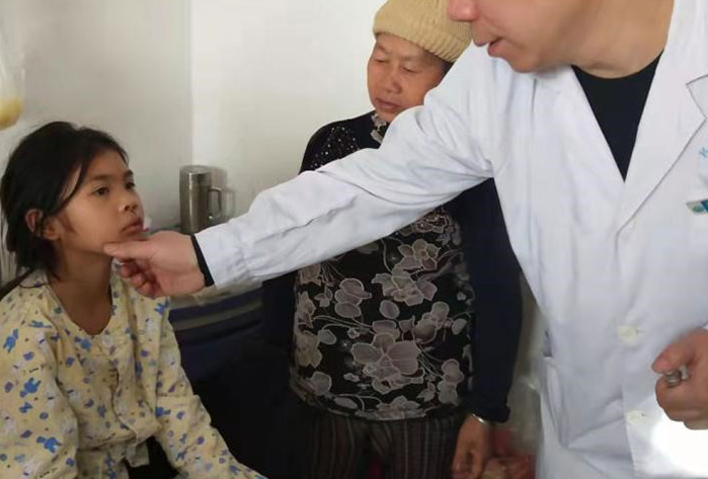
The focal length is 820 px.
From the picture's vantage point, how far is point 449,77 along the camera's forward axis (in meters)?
1.37

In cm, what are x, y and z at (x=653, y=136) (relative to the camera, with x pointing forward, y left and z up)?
(113, -41, 14)

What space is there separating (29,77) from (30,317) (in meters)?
1.05

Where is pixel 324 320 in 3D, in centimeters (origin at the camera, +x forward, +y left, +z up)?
(171, 6, -17)

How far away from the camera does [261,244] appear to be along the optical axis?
4.51 feet

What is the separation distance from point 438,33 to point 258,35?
921 mm

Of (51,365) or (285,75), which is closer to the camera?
(51,365)

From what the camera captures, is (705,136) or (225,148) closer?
(705,136)

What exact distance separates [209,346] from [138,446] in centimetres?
55

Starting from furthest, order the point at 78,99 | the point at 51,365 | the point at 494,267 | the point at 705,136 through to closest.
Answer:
the point at 78,99 > the point at 494,267 > the point at 51,365 > the point at 705,136

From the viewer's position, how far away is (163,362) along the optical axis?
5.19ft

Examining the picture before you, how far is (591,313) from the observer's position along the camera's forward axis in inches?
48.6

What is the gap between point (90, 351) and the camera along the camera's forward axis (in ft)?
4.75

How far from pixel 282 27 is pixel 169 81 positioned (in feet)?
1.47

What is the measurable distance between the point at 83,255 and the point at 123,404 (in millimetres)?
281

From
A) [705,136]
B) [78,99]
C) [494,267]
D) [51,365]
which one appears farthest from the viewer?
[78,99]

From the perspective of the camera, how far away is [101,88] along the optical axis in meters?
2.36

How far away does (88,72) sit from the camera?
2.32 metres

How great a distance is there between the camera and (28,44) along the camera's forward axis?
2.15 m

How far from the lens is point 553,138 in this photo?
123cm

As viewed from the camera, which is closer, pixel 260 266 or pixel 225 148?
pixel 260 266

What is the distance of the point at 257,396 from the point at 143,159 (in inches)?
38.1

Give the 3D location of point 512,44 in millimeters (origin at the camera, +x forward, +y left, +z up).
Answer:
(1130, -217, 268)
